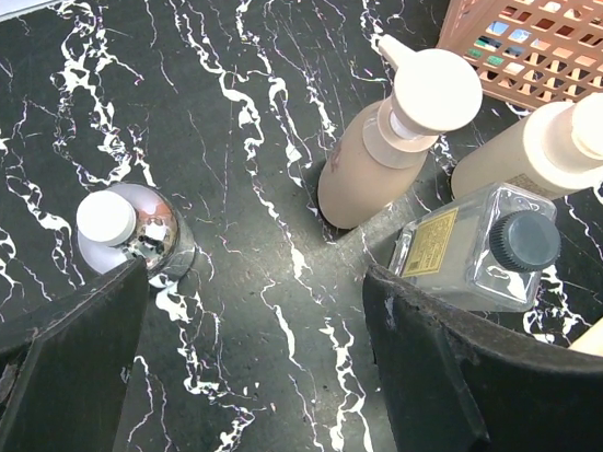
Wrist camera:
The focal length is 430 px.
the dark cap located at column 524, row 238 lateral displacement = right 15.2 cm
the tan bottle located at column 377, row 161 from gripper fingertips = 17.1 cm
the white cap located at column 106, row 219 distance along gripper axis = 7.6 cm
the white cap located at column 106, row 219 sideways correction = left 8.6 cm
